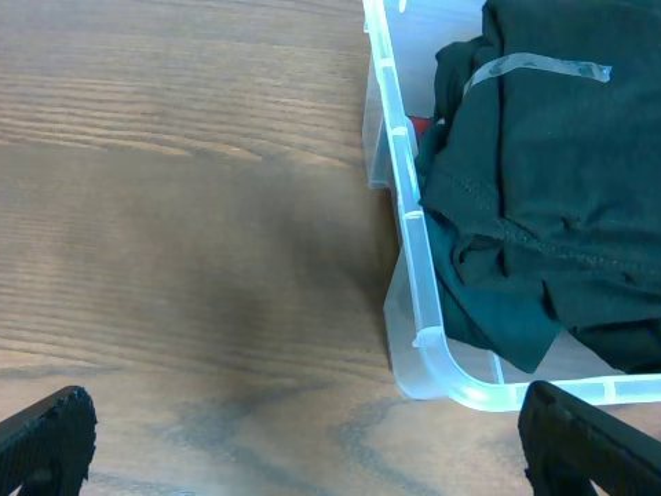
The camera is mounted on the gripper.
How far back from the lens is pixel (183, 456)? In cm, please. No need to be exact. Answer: 28 centimeters
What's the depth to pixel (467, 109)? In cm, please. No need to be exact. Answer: 22 centimeters
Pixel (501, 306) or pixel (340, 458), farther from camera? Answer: pixel (340, 458)
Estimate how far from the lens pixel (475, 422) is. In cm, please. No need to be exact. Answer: 31 centimeters
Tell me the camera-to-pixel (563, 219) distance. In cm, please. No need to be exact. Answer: 20 centimeters
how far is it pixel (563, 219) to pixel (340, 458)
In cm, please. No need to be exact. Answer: 20 centimeters
